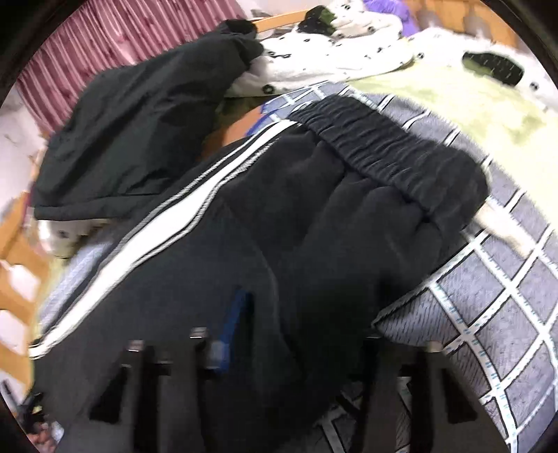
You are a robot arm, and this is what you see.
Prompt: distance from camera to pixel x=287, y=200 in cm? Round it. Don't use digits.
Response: Fourteen centimetres.

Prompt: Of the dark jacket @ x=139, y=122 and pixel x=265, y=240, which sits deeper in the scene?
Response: The dark jacket @ x=139, y=122.

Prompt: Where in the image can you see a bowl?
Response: No bowl visible.

